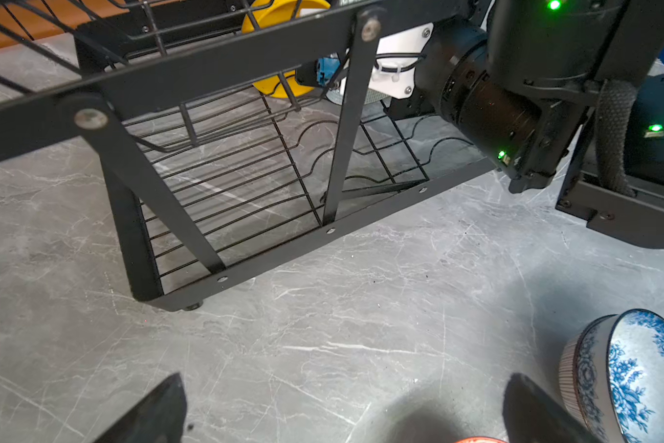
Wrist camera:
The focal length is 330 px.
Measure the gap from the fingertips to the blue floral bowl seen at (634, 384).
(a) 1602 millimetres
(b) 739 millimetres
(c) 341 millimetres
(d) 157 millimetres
(c) 341 millimetres
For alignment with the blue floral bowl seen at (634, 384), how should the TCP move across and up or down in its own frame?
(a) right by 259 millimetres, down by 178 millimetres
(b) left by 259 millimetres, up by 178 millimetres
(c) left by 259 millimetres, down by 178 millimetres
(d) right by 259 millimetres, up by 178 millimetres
(a) right by 259 millimetres, down by 178 millimetres
